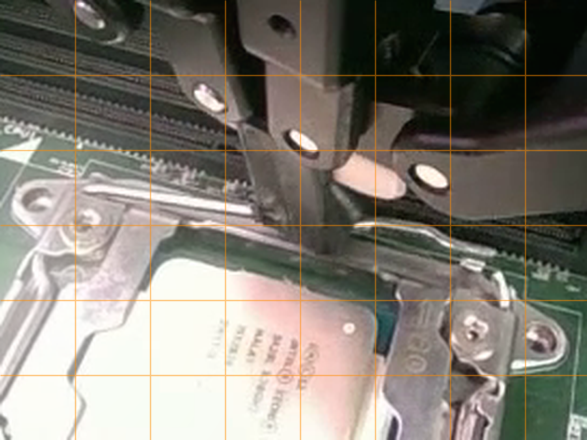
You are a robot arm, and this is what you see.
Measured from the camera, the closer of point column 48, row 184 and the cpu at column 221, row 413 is the cpu at column 221, row 413.
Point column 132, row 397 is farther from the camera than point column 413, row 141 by 0.03 metres.
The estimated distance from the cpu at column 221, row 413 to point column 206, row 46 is 0.06 metres.
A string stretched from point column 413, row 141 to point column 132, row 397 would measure 0.06 metres.
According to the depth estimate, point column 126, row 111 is 0.17 metres from the camera.
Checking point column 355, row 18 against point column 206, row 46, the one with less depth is point column 355, row 18.
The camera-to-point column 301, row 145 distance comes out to 0.12 metres.
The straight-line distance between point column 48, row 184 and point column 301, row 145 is 0.06 metres.
